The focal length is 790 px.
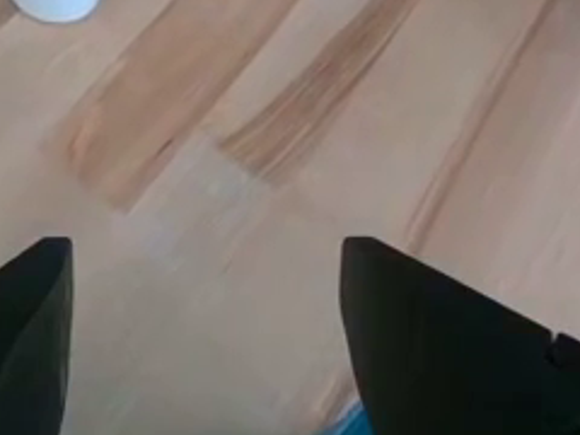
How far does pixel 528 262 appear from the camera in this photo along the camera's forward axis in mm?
355

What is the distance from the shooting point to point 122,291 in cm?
28.2

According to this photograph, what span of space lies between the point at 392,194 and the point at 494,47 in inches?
4.16

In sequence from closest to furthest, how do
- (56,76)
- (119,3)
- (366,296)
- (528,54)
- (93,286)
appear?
1. (366,296)
2. (93,286)
3. (56,76)
4. (119,3)
5. (528,54)

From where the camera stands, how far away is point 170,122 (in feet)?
1.030

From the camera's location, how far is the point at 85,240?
11.15 inches

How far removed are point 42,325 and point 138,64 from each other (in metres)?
0.248

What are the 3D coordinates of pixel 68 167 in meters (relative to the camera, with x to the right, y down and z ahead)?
(-0.084, -0.019, 0.290)

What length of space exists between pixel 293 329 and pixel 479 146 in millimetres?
130

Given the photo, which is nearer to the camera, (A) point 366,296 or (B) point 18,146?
(A) point 366,296

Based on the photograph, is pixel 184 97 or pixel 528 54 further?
pixel 528 54

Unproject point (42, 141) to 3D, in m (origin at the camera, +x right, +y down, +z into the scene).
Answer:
(-0.095, -0.029, 0.290)

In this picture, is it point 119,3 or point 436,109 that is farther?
point 436,109

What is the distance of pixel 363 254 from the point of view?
103 mm

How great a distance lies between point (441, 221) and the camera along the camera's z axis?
0.347 m

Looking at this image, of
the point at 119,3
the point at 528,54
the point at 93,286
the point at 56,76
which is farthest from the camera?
the point at 528,54

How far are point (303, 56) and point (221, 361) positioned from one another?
142 mm

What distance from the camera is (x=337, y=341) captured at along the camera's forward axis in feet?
1.011

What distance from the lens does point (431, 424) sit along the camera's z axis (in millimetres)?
85

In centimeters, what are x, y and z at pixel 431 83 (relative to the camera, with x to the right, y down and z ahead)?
(6.3, -6.2, 37.3)

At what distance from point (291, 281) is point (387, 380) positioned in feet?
0.709

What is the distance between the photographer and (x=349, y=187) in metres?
0.335

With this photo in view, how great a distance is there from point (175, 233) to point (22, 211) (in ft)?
0.190
